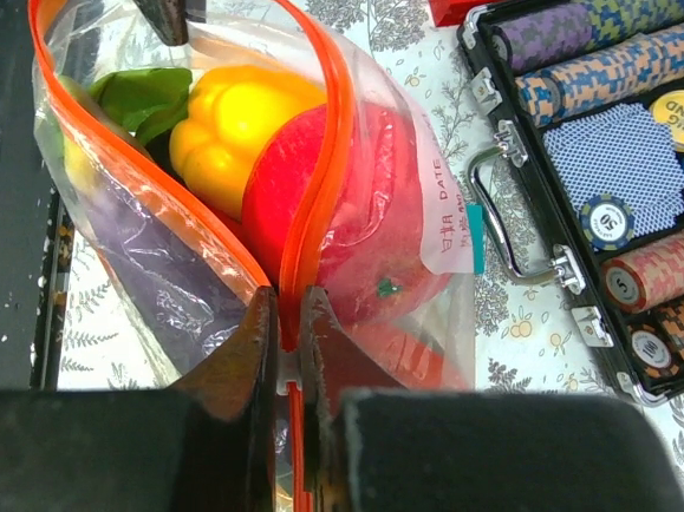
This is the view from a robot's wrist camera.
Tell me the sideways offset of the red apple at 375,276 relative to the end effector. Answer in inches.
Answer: That's 0.9 inches right.
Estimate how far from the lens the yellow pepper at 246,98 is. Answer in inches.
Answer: 7.1 inches from the camera.
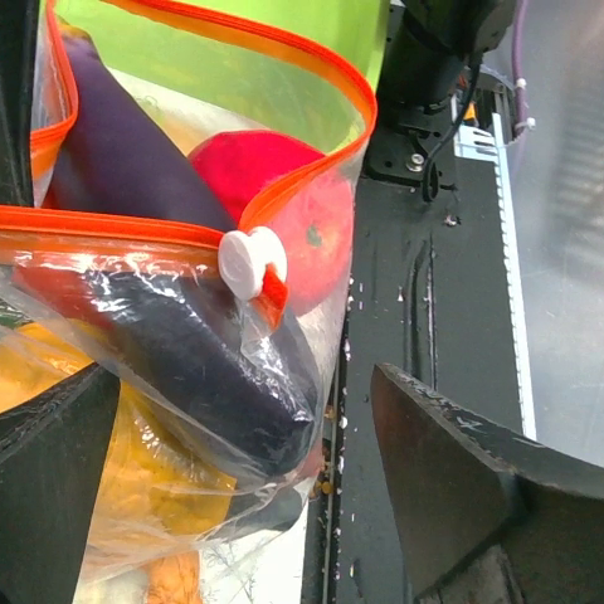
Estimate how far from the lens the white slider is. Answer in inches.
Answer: 4.8 inches from the camera.
